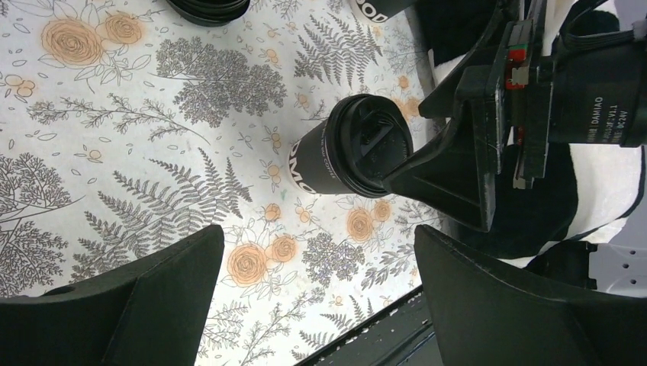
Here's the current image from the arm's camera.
- distance from the surface at 220,183 to the surface at 106,62, in centimeters?
= 13.9
- Say whether the surface at 282,107 sits closer to the lens than the surface at 220,183 does. Yes or no?
= no
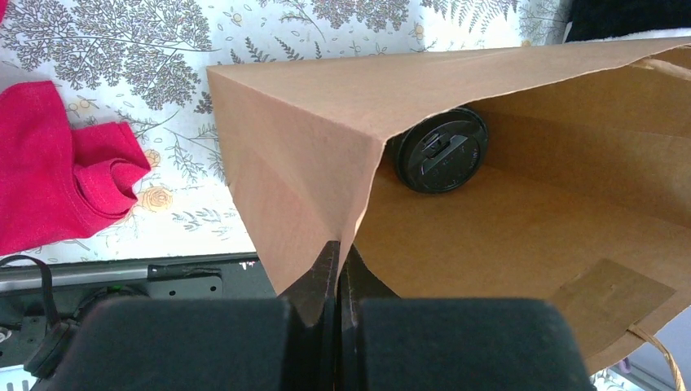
- distance from the surface at 150,282 to the surface at 56,291, in centimeters?
= 7.7
- Say whether the surface at 56,291 sits closer to the lens than the surface at 606,330 does. Yes or no?
= no
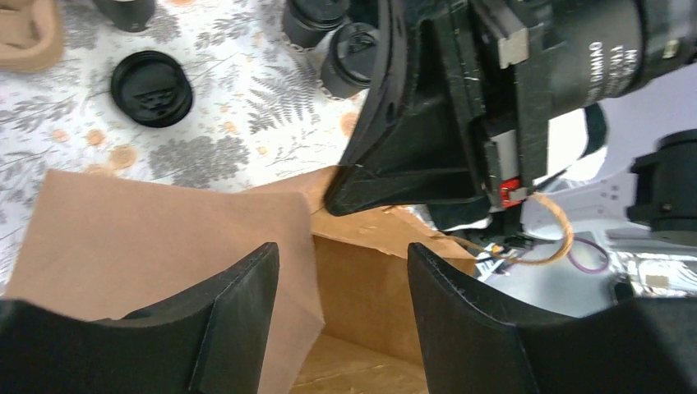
- distance from the surface at 646,96 to the surface at 27,194, in centimeters?
= 95.9
- Say whether the surface at 45,158 sits closer to the lens than the surface at 285,204 does. Yes or no?
= no
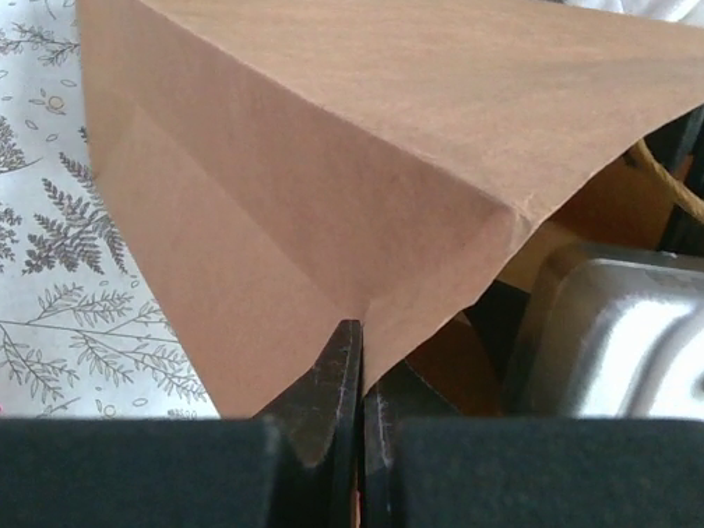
- distance from the surface at 694,316 to the surface at 116,310, in centimeters?
= 32.4
- Say whether the surface at 553,373 sits closer to the lens than the surface at 20,267 does. Yes or no?
= yes
